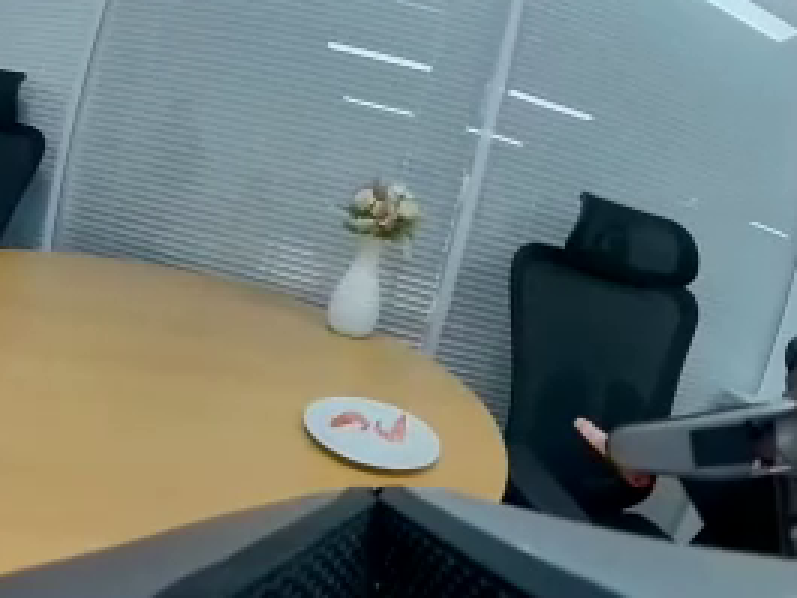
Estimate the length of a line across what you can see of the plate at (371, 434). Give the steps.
Actual span ~ 15.8 cm
Edge pixels: (301, 417), (441, 452)
Span in pixels = sqrt((441 - 301)**2 + (452 - 417)**2) = 144 px
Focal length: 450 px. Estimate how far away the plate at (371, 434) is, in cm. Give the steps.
Depth = focal length * actual span / span in pixels = 450 * 15.8 / 144 = 49.4 cm
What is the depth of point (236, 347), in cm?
65.6
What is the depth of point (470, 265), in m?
1.107
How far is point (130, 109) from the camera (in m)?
1.107
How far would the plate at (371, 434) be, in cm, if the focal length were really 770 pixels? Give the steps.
Depth = focal length * actual span / span in pixels = 770 * 15.8 / 144 = 84.5 cm
